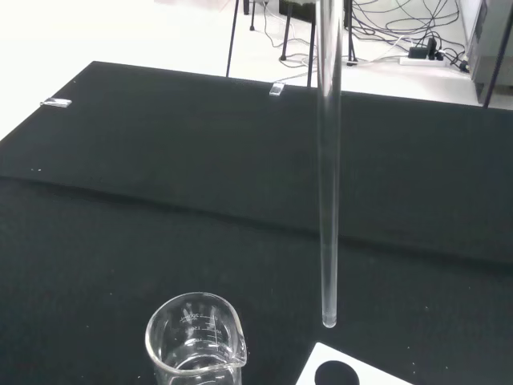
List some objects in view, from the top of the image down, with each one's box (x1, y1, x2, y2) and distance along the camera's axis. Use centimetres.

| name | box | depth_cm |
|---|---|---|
| black cable | [443, 52, 463, 71] | 253.1 |
| white power strip | [399, 57, 447, 67] | 254.0 |
| glass beaker | [145, 293, 247, 385] | 40.3 |

